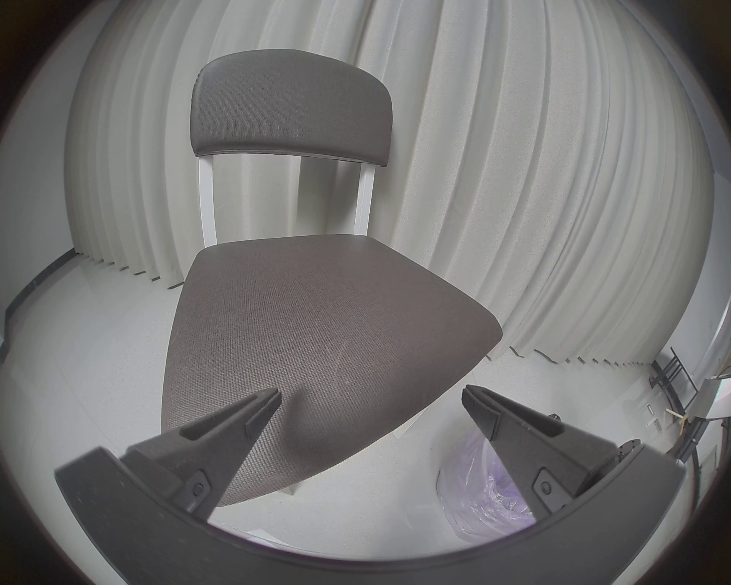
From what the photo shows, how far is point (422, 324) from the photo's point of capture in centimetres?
20.0

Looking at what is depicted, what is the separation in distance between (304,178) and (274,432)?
0.557 metres

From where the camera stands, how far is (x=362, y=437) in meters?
0.106

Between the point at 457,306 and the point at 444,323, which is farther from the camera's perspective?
the point at 457,306

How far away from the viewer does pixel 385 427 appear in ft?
0.378

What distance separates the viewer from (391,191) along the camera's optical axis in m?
0.527

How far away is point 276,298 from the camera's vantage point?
19.6cm

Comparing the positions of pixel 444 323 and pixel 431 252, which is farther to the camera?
pixel 431 252

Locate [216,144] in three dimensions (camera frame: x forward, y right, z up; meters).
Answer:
(0.218, -0.238, 0.238)

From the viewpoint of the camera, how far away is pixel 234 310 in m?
0.168

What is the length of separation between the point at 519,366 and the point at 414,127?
104.5 centimetres

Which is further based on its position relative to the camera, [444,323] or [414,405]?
[444,323]

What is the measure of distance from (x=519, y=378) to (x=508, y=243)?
0.592m

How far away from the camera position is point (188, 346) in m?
0.123

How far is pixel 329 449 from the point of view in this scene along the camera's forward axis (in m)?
0.096

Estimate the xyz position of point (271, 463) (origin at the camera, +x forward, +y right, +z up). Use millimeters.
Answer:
(82, -52, -95)

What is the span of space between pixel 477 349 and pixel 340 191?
0.530 meters

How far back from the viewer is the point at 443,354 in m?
0.170

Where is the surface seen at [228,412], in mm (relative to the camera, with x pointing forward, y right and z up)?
(59, -53, -46)

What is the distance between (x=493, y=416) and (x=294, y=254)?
0.309 metres

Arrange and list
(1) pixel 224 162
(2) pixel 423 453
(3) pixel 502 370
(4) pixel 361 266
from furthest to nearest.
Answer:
(3) pixel 502 370
(1) pixel 224 162
(2) pixel 423 453
(4) pixel 361 266

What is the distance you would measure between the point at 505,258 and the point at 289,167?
754 millimetres

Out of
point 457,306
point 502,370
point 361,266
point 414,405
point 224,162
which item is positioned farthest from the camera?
point 502,370
